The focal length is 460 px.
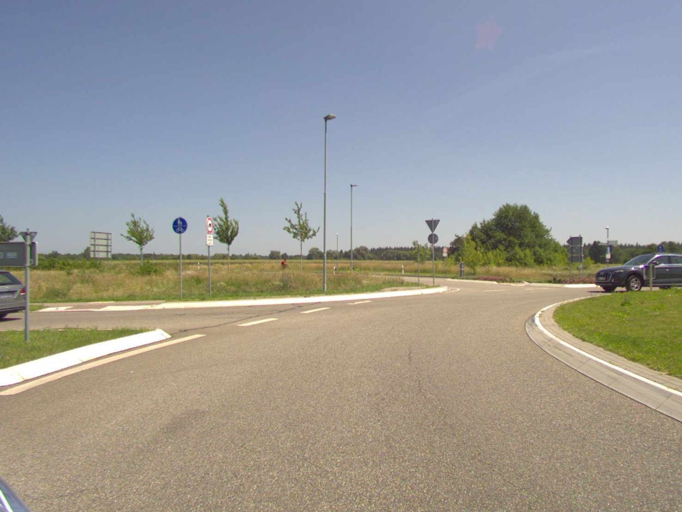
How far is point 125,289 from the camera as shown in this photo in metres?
23.1

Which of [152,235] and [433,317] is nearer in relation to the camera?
[433,317]

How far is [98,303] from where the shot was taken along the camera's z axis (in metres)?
19.9

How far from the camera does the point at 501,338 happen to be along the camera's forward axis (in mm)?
8293

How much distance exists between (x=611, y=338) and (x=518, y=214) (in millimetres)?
71063

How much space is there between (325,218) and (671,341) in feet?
56.7

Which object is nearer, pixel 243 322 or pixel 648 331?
pixel 648 331

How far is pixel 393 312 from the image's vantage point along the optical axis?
13.1 meters

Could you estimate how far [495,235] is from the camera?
236 feet

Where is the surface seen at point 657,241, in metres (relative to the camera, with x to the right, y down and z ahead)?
(21.75, -1.01, 30.71)

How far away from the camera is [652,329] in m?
7.34

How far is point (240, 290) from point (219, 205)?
86.0 ft

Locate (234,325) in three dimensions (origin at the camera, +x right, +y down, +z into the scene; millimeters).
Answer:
(-2532, 1595, 11108)

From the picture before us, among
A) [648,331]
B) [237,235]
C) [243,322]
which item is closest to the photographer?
[648,331]

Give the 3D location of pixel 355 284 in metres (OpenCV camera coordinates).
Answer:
(0.85, 1.53, 25.60)

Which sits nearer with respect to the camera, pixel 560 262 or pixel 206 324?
pixel 206 324

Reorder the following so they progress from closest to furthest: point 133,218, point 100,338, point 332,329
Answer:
point 100,338, point 332,329, point 133,218

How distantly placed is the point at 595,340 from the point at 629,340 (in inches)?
17.8

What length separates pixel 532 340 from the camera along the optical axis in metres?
8.02

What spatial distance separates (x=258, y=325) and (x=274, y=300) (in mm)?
6102

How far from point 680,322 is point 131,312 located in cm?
1479

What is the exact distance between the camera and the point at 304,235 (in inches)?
1433

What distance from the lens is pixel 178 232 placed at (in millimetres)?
17358
